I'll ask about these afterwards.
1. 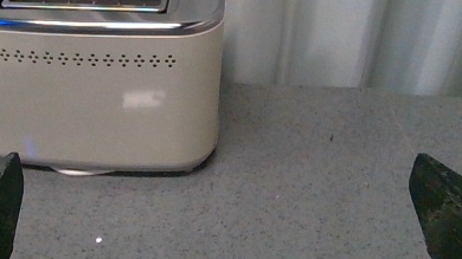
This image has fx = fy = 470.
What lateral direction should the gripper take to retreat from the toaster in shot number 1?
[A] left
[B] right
[B] right
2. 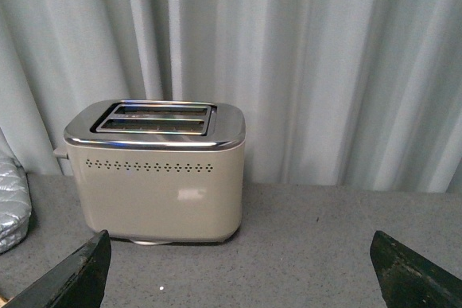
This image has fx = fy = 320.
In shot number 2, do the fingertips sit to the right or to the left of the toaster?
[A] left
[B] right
[B] right
